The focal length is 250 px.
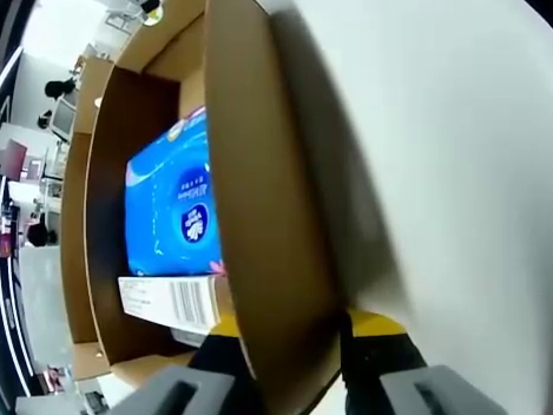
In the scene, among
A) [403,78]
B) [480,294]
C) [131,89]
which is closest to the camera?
[480,294]

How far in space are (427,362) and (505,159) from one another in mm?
121

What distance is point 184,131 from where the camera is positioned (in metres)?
0.132

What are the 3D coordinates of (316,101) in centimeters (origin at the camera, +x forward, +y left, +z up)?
(15.7, -2.6, 7.2)

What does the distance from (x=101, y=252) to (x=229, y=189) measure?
0.153 m

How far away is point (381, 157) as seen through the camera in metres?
0.131

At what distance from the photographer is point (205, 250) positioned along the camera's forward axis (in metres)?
0.111

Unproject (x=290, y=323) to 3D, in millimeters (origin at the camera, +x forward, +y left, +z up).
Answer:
(90, -5, -46)

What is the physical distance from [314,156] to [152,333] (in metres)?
0.190

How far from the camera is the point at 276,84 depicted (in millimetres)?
151

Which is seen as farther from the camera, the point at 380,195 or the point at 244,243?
the point at 380,195

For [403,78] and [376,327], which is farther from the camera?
[403,78]

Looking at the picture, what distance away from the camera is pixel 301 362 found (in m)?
0.086

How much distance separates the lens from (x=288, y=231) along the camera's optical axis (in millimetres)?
110

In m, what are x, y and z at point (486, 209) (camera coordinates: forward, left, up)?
(0.095, -0.108, -0.002)

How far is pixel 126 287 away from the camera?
149 millimetres

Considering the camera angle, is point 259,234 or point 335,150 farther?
point 335,150

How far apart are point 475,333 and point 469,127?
0.375 ft

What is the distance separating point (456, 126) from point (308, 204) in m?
0.098

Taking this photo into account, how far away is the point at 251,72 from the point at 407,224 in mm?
120

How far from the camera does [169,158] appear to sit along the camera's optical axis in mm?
138

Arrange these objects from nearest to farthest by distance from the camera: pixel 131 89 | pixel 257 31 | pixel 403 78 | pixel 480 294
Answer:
pixel 480 294 < pixel 403 78 < pixel 257 31 < pixel 131 89

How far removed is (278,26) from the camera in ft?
0.617
